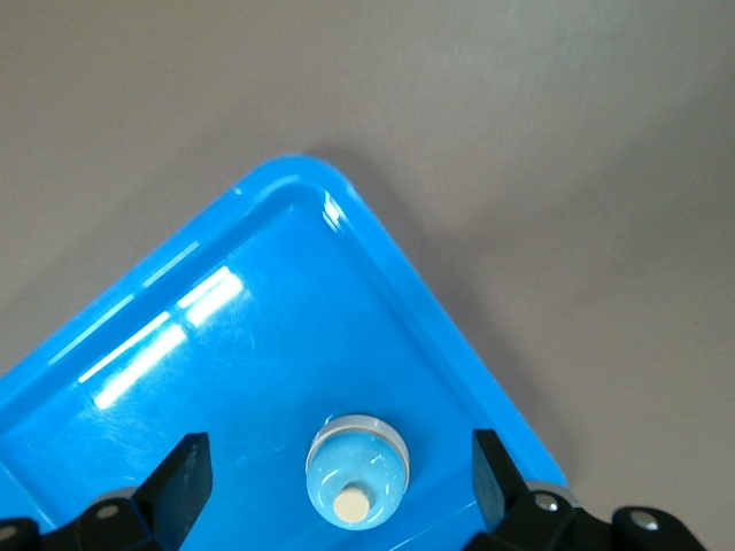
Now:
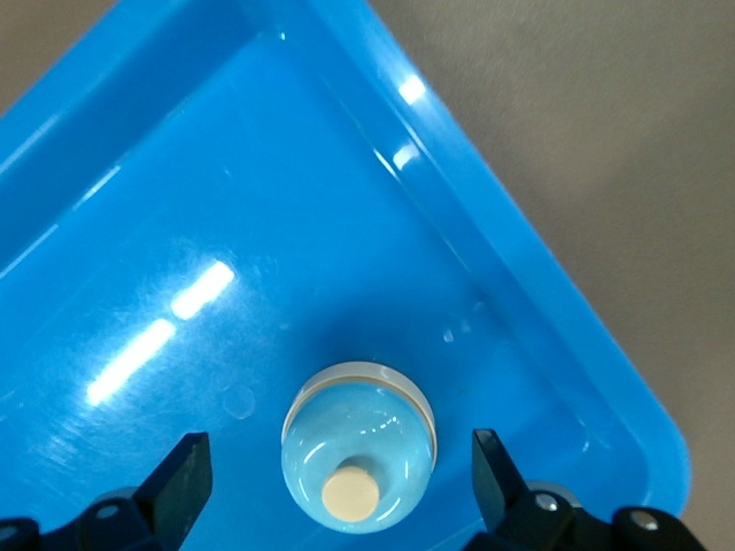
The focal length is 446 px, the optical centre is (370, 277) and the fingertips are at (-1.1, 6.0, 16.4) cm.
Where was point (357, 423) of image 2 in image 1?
[356, 459]
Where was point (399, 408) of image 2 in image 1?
[383, 449]
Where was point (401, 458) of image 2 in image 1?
[384, 482]
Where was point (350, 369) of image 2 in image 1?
[354, 421]
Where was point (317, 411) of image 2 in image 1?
[331, 450]
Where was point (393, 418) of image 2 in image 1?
[379, 456]
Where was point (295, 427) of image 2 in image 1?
[316, 460]
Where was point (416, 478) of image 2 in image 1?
[394, 494]
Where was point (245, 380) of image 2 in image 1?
[281, 425]
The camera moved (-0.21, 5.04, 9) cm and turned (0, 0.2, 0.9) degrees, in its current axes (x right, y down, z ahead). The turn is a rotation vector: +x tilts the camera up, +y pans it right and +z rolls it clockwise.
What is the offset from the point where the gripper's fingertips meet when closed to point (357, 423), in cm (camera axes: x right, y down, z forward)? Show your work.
In image 1: (356, 459)
Lens distortion: small
Without the rotation = (356, 459) rotated by (0, -0.2, -0.9) degrees = (357, 459)
Parallax in y = 459 - 423 = 36 px
Pixels from centre = 459 - 277 = 182 px
Depth = (focal length * move down - pixels from centre * move ahead) / parallax = (446 * 5.04 - 182 * 9) / 36 = (2247.84 - 1638) / 36 = 609.84 / 36 = 16.9 cm
Right of the camera = (x - centre x) * depth / focal length = (357 - 370) * 16.9 / 446 = -0.5 cm
Down from the camera = (y - centre y) * depth / focal length = (423 - 277) * 16.9 / 446 = 5.5 cm
Offset = (right, down, depth) - fingertips = (-0.5, 5.5, 16.9) - (-1.1, 6.0, 16.4) = (0.6, -0.5, 0.5) cm
Between the fingers? maybe
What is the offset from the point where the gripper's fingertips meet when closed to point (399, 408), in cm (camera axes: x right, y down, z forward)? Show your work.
In image 1: (383, 449)
Lens distortion: small
Without the rotation = (383, 449) rotated by (0, -0.2, -0.9) degrees = (384, 449)
Parallax in y = 449 - 408 = 41 px
Pixels from centre = 449 - 277 = 172 px
Depth = (focal length * move down - pixels from centre * move ahead) / parallax = (446 * 5.04 - 172 * 9) / 41 = (2247.84 - 1548) / 41 = 699.84 / 41 = 17.1 cm
Right of the camera = (x - centre x) * depth / focal length = (399 - 370) * 17.1 / 446 = 1.1 cm
Down from the camera = (y - centre y) * depth / focal length = (408 - 277) * 17.1 / 446 = 5.0 cm
Offset = (right, down, depth) - fingertips = (1.1, 5.0, 17.1) - (-1.1, 6.0, 16.4) = (2.2, -1.0, 0.7) cm
Between the fingers? maybe
